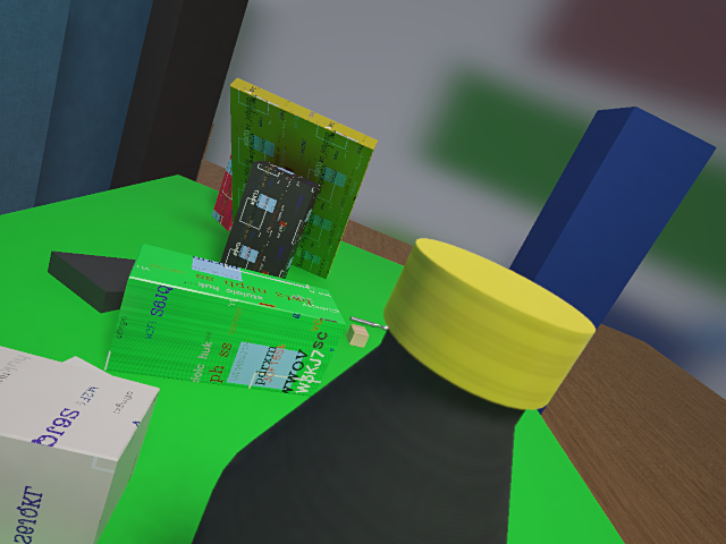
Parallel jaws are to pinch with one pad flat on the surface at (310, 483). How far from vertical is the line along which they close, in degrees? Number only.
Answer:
66
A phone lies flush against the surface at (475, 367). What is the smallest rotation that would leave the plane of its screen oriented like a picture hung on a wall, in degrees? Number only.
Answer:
0
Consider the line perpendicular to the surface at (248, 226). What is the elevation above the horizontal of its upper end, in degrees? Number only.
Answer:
0
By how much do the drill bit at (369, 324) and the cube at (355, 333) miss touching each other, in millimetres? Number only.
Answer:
41
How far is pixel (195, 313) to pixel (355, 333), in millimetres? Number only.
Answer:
201
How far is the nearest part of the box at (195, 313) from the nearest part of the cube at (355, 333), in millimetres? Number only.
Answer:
73
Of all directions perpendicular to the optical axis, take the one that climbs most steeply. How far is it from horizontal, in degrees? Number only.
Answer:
73
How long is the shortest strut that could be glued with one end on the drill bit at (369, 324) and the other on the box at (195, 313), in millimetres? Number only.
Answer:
126
